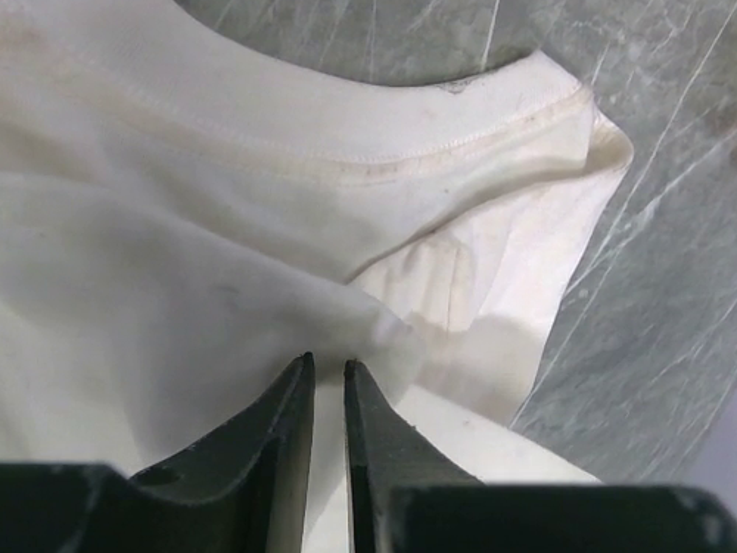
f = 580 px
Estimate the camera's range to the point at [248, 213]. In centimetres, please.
15.1 centimetres
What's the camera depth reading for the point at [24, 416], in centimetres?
13.5 centimetres
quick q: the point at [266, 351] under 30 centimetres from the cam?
yes
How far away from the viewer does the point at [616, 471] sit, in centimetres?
47.1 centimetres
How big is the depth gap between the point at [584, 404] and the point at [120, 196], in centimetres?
23.8 centimetres
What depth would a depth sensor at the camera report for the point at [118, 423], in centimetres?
15.1 centimetres
